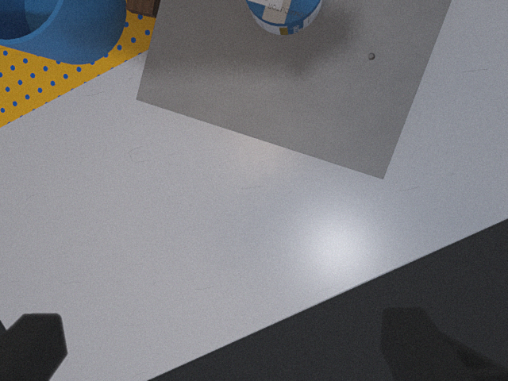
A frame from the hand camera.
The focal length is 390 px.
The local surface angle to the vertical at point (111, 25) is 0°.
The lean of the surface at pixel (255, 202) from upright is 90°.
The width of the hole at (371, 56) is 5 mm.
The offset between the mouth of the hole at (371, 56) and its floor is 4 mm.
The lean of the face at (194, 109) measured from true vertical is 90°.
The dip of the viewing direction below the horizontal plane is 79°.
